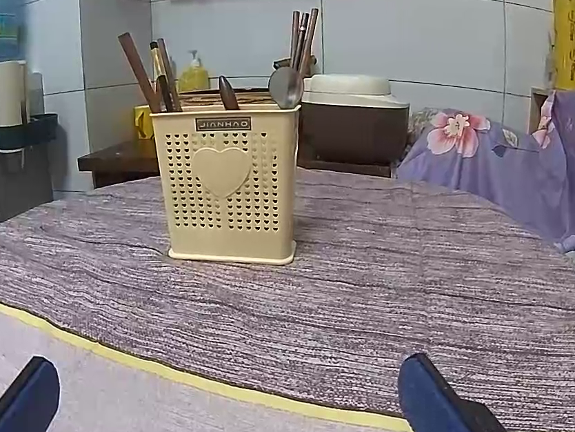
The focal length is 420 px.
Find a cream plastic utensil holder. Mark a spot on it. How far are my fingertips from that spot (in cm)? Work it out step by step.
Where the fingertips would meet: at (231, 354), depth: about 12.9 cm
Cream plastic utensil holder: at (225, 164), depth: about 39.9 cm
Ahead = object depth - fingertip depth = 39.9 - 12.9 = 27.0 cm
Right of the fingertips: about -0.4 cm
Down from the fingertips: about -10.6 cm
Distance = sqrt(ahead^2 + right^2 + down^2) = sqrt(27.0^2 + (-0.4)^2 + (-10.6)^2) = 29.0 cm
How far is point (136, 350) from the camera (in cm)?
30.5
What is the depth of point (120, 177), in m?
1.097
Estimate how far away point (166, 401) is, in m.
0.253
